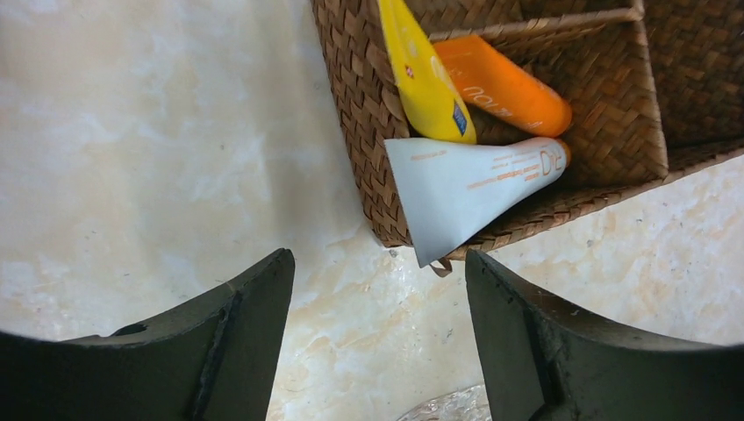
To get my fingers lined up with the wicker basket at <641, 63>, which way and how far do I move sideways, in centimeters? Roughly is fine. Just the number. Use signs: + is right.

14

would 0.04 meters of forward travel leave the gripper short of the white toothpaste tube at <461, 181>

nope

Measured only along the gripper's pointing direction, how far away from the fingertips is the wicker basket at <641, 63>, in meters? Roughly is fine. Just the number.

0.11

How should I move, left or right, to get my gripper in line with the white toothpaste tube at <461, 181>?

right

